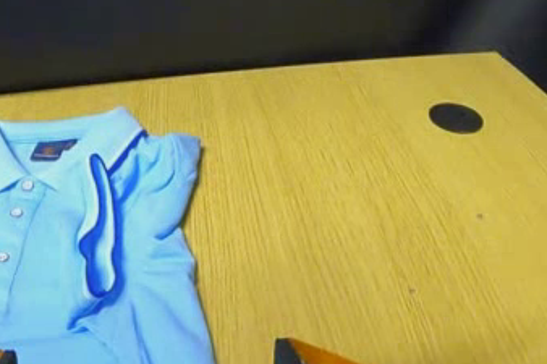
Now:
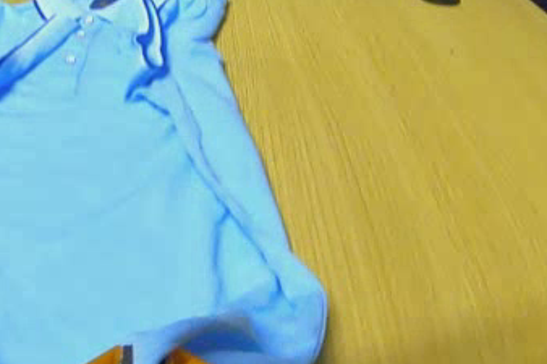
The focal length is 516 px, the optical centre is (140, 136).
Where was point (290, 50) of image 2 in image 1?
[279, 236]
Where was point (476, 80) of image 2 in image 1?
[509, 261]
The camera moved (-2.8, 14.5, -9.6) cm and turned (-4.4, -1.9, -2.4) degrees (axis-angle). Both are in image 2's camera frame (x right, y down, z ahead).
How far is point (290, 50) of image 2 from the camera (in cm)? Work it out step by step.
Match in image 1: (279, 236)
Lens distortion: too large to triangulate
Estimated depth ≈ 44.9 cm
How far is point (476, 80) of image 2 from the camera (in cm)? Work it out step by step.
Match in image 1: (509, 261)
Lens distortion: too large to triangulate
Estimated depth ≈ 38.2 cm
